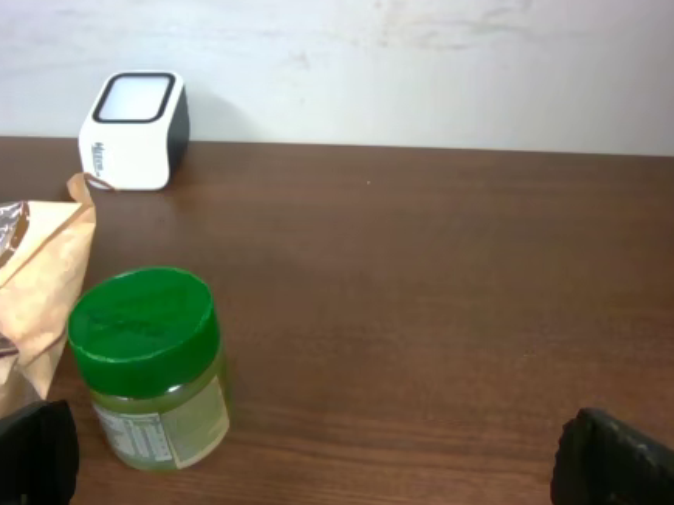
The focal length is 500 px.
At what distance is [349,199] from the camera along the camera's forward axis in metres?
0.486

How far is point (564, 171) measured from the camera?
21.35 inches

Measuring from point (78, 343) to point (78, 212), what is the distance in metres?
0.100

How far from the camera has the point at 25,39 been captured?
555 mm

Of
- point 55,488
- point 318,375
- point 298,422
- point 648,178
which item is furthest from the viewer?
point 648,178

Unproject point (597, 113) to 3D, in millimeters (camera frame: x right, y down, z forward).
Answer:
(281, -150, 558)

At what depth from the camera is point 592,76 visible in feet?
1.751

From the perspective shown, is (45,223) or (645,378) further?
(645,378)

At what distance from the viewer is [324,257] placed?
15.92 inches

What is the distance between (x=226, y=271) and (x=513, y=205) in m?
0.274

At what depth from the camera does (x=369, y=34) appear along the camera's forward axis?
525 mm

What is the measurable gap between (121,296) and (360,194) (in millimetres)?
302

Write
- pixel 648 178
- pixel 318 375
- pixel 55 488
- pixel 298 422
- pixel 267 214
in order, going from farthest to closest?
pixel 648 178
pixel 267 214
pixel 318 375
pixel 298 422
pixel 55 488

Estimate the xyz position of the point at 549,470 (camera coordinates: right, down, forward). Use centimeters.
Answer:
(10.5, 10.9, 25.6)

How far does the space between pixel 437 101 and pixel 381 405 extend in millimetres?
382

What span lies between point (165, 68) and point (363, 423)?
0.467 m

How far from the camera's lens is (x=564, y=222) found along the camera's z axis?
455mm

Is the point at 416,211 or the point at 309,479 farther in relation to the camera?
the point at 416,211

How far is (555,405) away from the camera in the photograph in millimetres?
290

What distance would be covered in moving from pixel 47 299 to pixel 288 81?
381 mm

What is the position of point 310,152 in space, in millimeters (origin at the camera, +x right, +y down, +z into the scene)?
(-31, -115, 578)

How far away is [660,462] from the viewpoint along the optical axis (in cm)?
7.3
